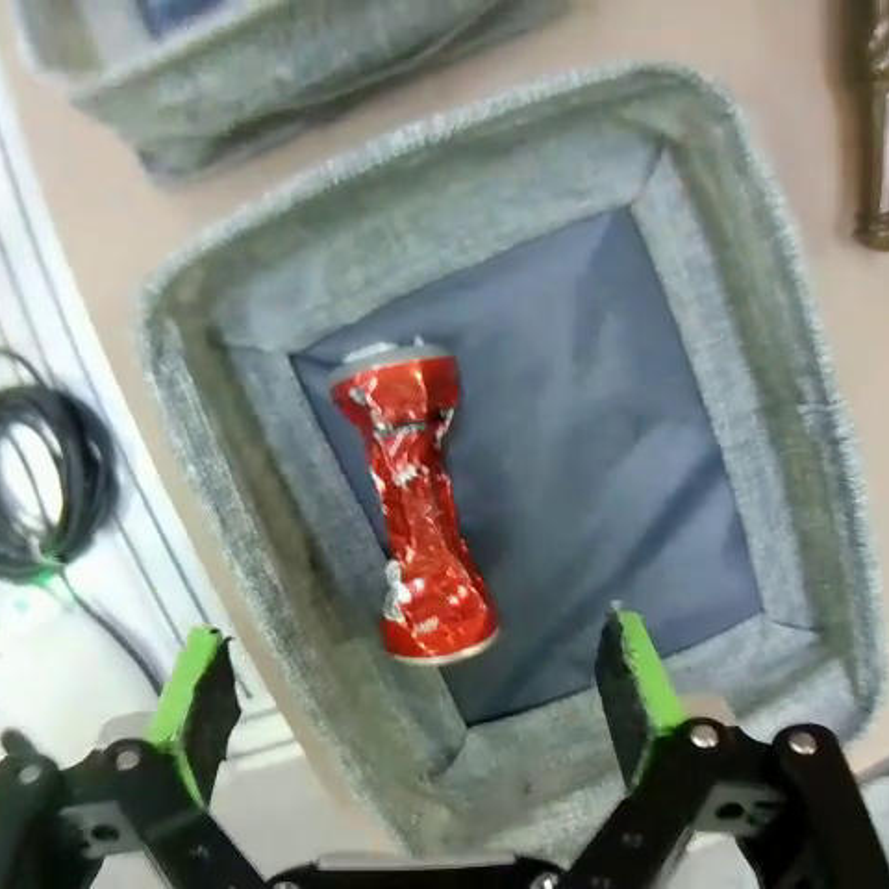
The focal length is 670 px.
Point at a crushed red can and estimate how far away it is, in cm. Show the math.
Position in the image: (397, 393)
Edges: (388, 346), (451, 662)
Span in the image = sqrt((451 - 388)^2 + (662 - 346)^2) = 322 px
True span ≈ 12.7 cm
Distance = focal length * true span / span in the image = 670 * 12.7 / 322 = 26.4 cm
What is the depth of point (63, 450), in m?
0.44
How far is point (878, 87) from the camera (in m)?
0.21
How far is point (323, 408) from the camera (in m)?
0.29
